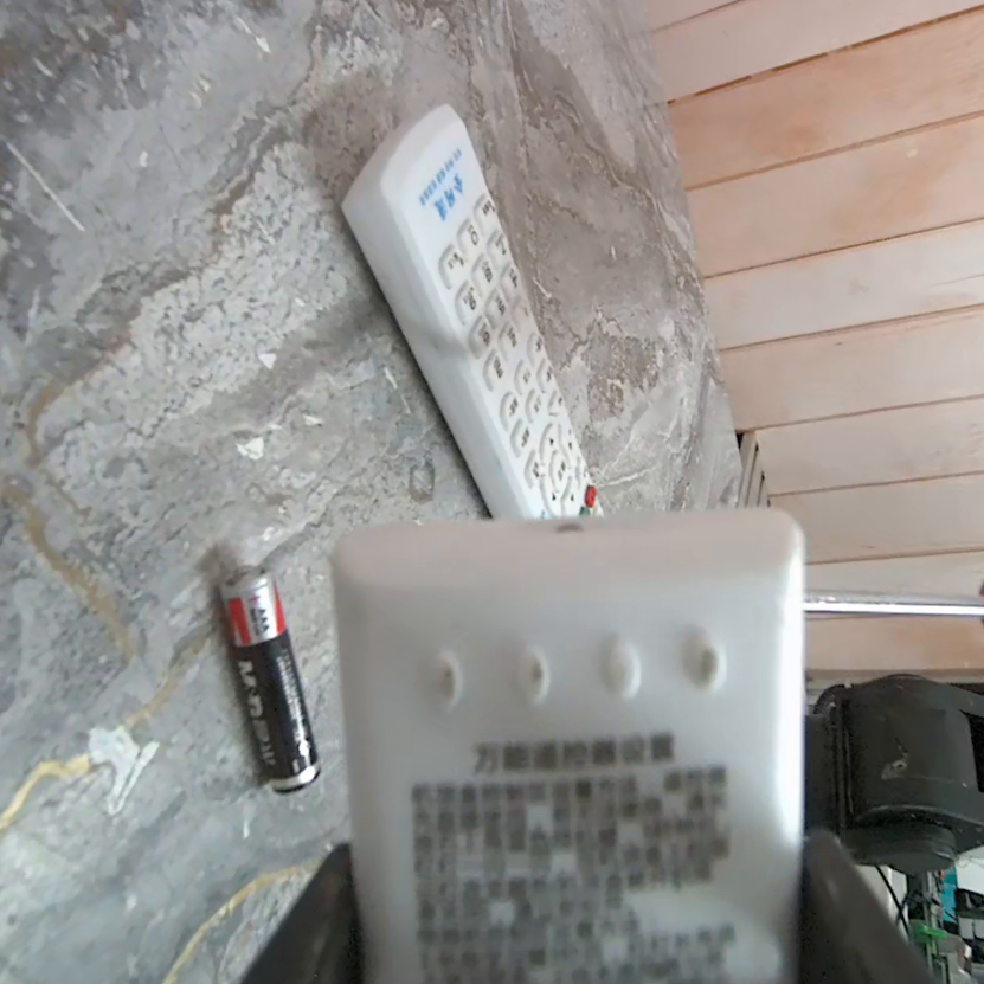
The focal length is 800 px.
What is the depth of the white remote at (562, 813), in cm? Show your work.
Actual size ≈ 4.7 cm
Edges: (351, 815), (800, 811)
Apparent size = √((800 - 351)² + (815 - 811)²) = 449 px
Distance from the camera = focal length × actual size / apparent size = 800 × 4.7 / 449 = 8.4 cm
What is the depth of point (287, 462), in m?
0.18
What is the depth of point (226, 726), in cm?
15.5
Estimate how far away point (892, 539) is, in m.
0.76
